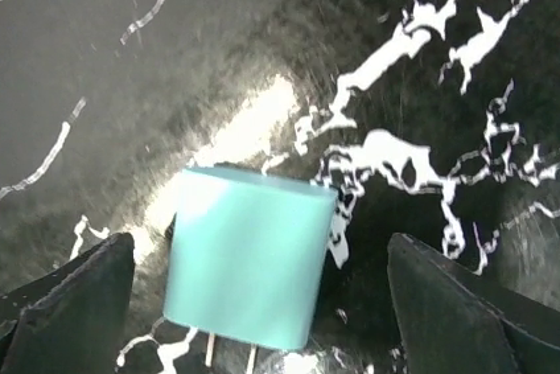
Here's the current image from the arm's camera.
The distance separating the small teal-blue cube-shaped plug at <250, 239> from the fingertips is 1.8 centimetres.
